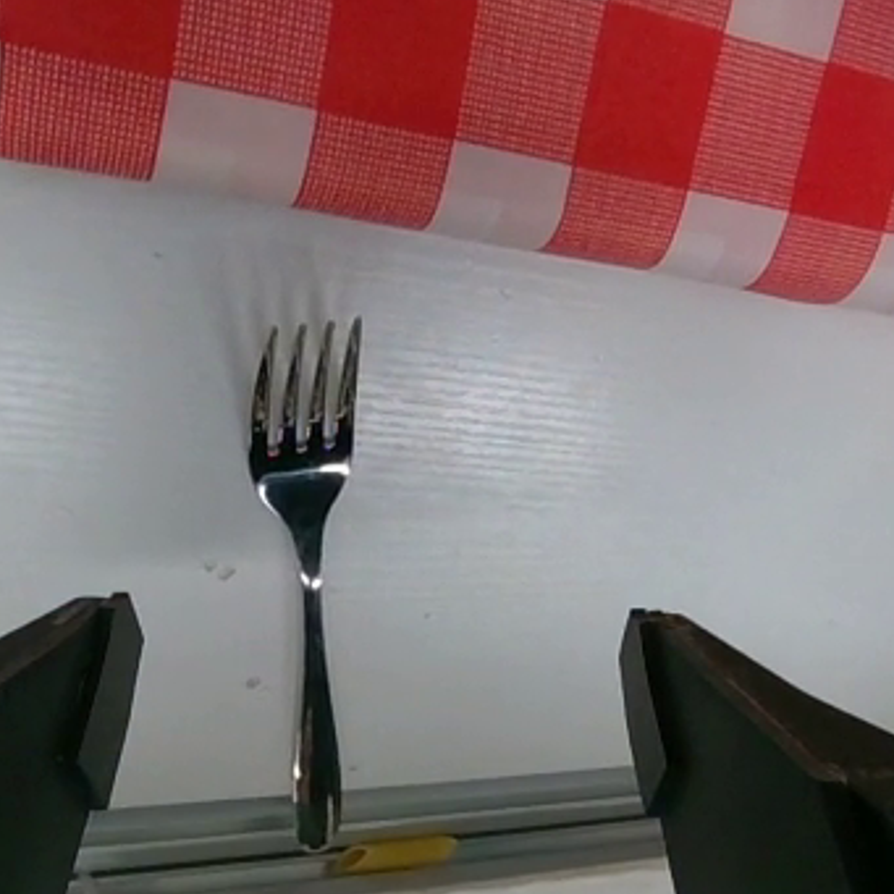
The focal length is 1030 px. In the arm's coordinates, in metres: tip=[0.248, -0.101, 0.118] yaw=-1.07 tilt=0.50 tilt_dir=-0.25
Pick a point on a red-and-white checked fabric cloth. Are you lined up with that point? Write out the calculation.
Red-and-white checked fabric cloth: at (795, 85)
Where the gripper would land: (229, 362)
Gap right in the picture ≈ 0.128 m
Gap up in the picture ≈ 0.057 m
Picture right, in the arm's axes = (cos(yaw), sin(yaw)) = (cos(-1.07), sin(-1.07)) = (0.480, -0.877)
Picture up, in the arm's axes = (-sin(yaw), cos(yaw)) = (0.877, 0.480)
Move = gap right · picture right + gap up · picture up = 0.128 · (0.480, -0.877) + 0.057 · (0.877, 0.480) = (0.111, -0.085) m
New position = tip + move = (0.248, -0.101) + (0.111, -0.085) = (0.359, -0.186) m
Distance to move = √(0.111² + (-0.085)²) = 0.140 m
Lined up (within 0.02 m)? 0.140 ≥ 0.02, so no
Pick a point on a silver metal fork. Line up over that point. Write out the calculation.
Silver metal fork: at (300, 462)
Where the gripper would land: (229, 362)
Gap right in the picture ≈ 0.015 m
Gap up in the picture ≈ -0.027 m
Picture right, in the arm's axes = (cos(yaw), sin(yaw)) = (cos(-1.07), sin(-1.07)) = (0.480, -0.877)
Picture up, in the arm's axes = (-sin(yaw), cos(yaw)) = (0.877, 0.480)
Move = gap right · picture right + gap up · picture up = 0.015 · (0.480, -0.877) + (-0.027) · (0.877, 0.480) = (-0.016, -0.026) m
New position = tip + move = (0.248, -0.101) + (-0.016, -0.026) = (0.232, -0.127) m
Distance to move = √((-0.016)² + (-0.026)²) = 0.031 m
Lined up before moving (within 0.02 m)? 0.031 ≥ 0.02, so no
